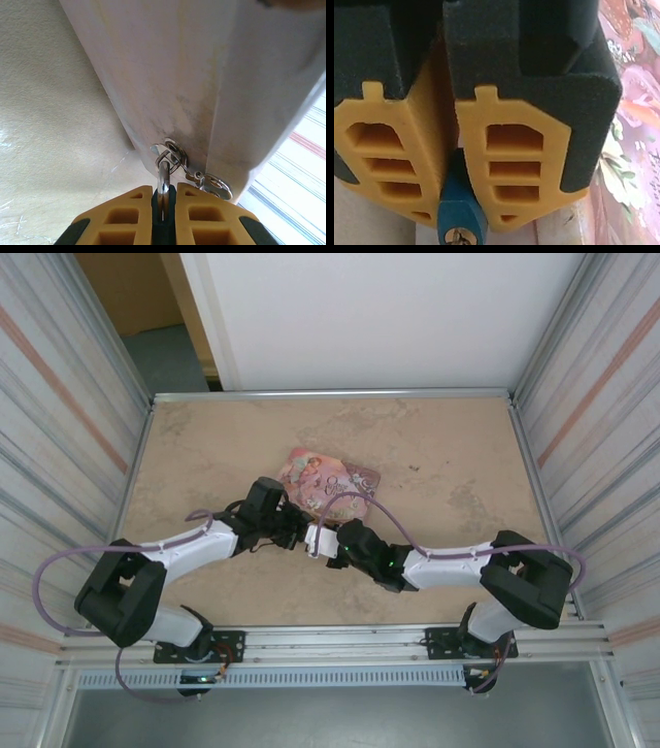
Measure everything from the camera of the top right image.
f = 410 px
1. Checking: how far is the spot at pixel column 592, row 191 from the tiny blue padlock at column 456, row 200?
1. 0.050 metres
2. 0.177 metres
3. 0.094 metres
1
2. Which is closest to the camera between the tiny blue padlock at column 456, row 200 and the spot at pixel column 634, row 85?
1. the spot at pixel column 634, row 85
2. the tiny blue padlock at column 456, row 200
2
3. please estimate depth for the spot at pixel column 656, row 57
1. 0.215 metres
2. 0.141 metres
1
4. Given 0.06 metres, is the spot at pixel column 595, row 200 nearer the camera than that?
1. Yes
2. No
2
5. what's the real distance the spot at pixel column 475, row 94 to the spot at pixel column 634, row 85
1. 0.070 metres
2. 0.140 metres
2
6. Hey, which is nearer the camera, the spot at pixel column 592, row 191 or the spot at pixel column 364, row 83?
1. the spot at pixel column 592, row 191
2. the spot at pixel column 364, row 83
2
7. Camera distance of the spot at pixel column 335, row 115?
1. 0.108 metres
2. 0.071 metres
2
